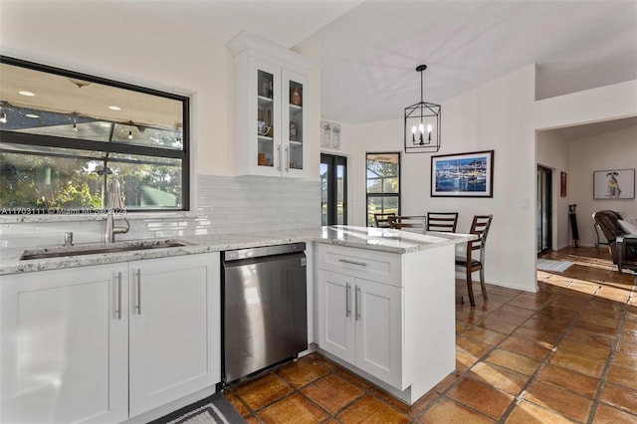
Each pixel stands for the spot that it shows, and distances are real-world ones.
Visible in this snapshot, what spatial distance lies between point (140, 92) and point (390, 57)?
97.0 inches

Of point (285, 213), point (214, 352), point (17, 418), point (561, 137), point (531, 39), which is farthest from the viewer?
point (561, 137)

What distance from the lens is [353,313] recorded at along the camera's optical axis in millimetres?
1888

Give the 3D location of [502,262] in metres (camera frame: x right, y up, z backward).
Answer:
(2.49, -0.68, -4.20)

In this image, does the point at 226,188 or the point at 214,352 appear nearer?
the point at 214,352

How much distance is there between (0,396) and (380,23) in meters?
3.34

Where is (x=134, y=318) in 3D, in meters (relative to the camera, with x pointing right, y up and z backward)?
(-0.89, -0.51, -1.50)

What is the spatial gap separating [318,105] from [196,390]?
248 centimetres

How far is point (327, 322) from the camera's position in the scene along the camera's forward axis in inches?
82.3

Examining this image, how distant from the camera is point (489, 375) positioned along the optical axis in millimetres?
1984

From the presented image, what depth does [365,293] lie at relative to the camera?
182 centimetres

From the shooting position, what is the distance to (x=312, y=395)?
1.80 metres

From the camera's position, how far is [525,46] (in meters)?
3.41

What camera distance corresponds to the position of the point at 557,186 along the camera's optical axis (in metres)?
6.66

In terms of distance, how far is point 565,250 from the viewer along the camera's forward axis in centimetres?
689

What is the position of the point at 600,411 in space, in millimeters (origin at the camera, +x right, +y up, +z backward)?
(1498, -1060, -1640)

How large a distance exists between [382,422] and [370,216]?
3.91 metres

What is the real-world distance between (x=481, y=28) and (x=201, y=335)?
11.7ft

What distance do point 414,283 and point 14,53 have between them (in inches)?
99.8

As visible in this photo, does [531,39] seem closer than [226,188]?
No

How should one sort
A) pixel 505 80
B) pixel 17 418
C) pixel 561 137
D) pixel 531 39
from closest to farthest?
1. pixel 17 418
2. pixel 531 39
3. pixel 505 80
4. pixel 561 137

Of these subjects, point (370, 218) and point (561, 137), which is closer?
point (370, 218)

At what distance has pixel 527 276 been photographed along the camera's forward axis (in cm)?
394
